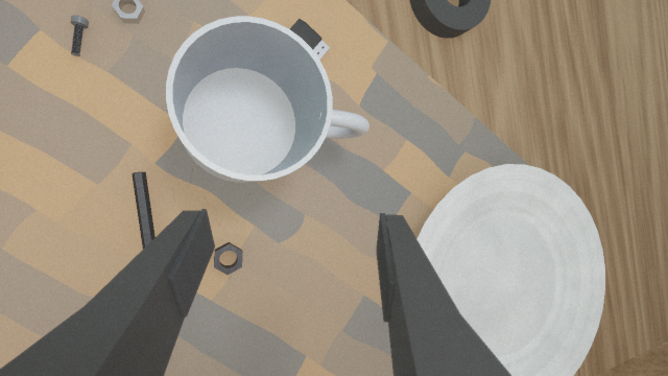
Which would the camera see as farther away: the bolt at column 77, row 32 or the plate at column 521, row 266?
the plate
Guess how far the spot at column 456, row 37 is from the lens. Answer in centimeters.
33.6 cm
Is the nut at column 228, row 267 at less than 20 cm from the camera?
no
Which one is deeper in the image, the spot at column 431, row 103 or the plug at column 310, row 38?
the spot at column 431, row 103
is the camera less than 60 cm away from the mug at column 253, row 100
yes
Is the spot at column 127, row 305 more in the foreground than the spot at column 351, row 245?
yes
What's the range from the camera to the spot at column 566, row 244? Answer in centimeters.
36.7 cm
